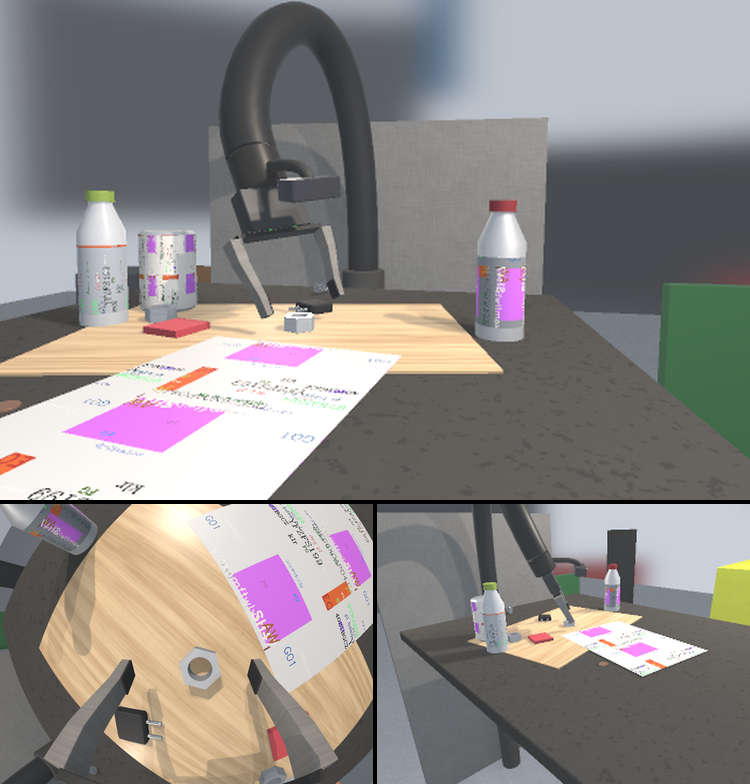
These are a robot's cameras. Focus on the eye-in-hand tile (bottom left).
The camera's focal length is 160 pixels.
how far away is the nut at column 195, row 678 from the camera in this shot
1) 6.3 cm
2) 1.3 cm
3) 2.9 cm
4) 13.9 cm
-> 4) 13.9 cm
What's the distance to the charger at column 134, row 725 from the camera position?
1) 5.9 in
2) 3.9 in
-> 1) 5.9 in
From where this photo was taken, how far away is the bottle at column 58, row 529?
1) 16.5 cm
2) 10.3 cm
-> 2) 10.3 cm
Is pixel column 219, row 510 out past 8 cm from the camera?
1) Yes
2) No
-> 1) Yes
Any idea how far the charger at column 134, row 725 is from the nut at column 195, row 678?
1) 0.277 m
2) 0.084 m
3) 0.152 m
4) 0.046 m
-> 2) 0.084 m
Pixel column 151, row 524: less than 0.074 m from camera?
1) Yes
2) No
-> 2) No
